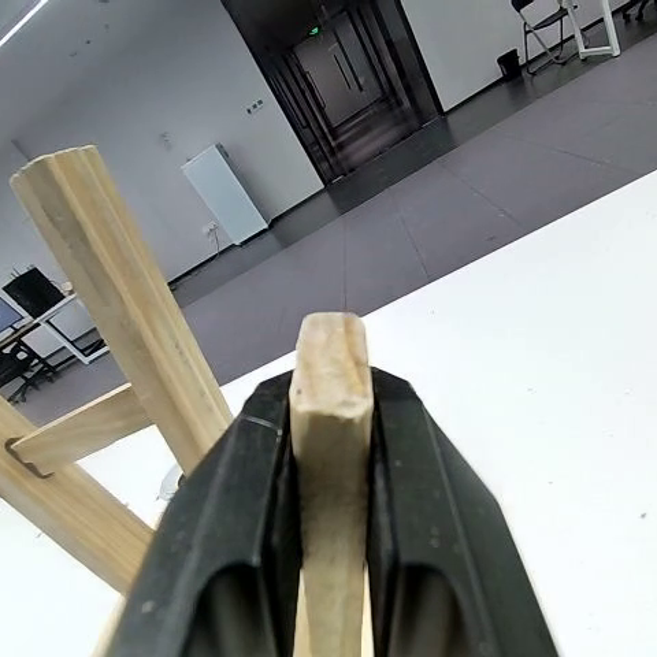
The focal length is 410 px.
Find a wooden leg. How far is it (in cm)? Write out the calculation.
Position in the image: (125, 320)
Edge pixels: (97, 325), (165, 284)
Span in pixels = sqrt((165 - 97)**2 + (325 - 284)**2) = 79 px
Physical span ~ 3.2 cm
Depth = focal length * physical span / span in pixels = 410 * 3.2 / 79 = 16.6 cm
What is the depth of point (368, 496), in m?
0.071
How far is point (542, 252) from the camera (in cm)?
37.5
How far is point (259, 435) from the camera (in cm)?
6.9
